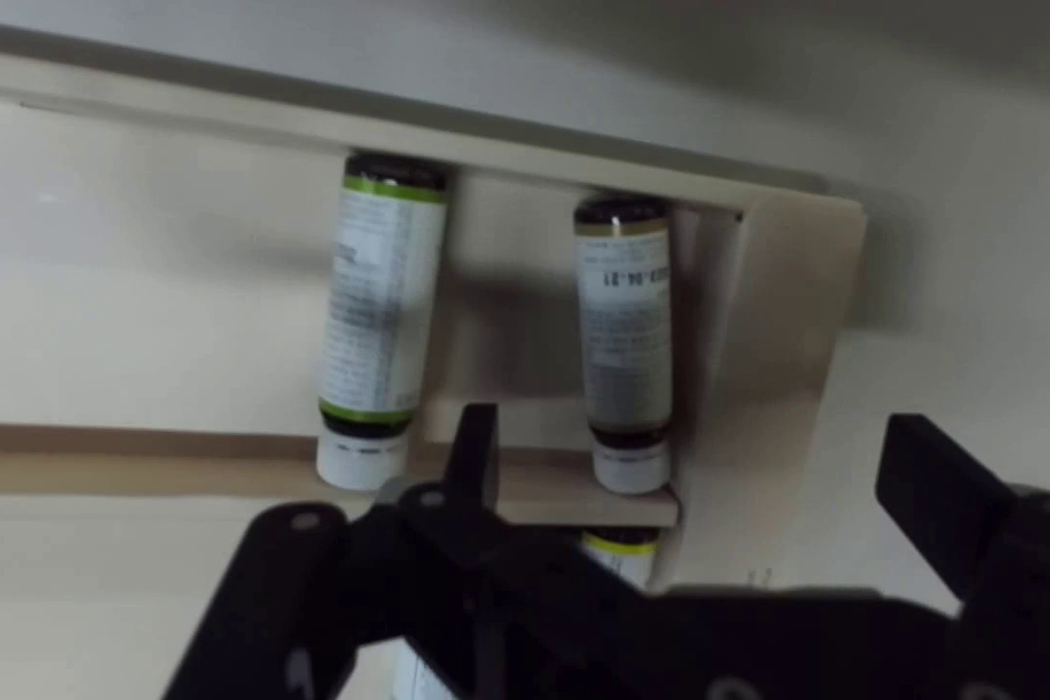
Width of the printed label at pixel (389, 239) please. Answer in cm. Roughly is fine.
About 2 cm.

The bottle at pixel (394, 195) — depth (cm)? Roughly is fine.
About 16 cm.

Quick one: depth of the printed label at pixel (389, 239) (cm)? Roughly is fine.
About 16 cm.

